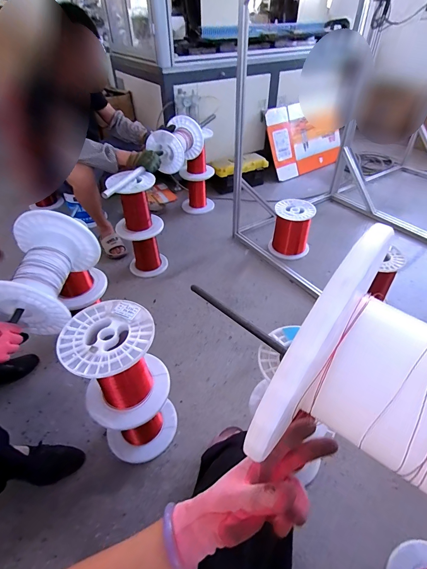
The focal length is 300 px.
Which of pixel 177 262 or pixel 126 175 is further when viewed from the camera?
pixel 177 262

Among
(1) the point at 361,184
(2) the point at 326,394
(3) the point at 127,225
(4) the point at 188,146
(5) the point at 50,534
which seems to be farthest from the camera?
(1) the point at 361,184

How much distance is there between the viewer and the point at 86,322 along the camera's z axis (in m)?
0.670

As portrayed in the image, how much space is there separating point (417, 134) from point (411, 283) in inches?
54.93

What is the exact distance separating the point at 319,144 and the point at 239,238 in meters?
1.237

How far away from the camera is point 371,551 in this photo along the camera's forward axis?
2.344ft

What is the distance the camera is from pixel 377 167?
2243 millimetres

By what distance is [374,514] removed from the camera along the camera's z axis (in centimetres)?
76.7

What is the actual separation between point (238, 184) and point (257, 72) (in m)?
0.881

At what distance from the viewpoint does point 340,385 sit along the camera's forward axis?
0.756ft

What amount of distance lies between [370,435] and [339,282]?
0.411 feet

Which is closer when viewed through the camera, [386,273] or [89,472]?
[89,472]

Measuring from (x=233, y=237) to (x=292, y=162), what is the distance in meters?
0.948

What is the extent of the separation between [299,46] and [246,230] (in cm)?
143.5

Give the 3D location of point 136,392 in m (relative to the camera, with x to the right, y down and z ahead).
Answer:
(-0.190, 0.267, 0.741)

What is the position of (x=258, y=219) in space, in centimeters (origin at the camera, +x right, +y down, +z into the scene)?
(26.0, -37.6, 173.4)

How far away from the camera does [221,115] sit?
183.1cm

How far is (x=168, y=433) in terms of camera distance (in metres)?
0.919

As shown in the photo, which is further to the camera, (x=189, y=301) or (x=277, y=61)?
(x=277, y=61)

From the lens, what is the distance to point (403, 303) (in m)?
1.266

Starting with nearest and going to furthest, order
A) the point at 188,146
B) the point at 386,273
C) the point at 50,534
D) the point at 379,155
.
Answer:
the point at 50,534, the point at 386,273, the point at 188,146, the point at 379,155

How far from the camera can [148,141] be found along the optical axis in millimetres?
1406

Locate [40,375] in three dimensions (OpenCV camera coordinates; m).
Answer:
(-0.619, 0.327, 1.076)
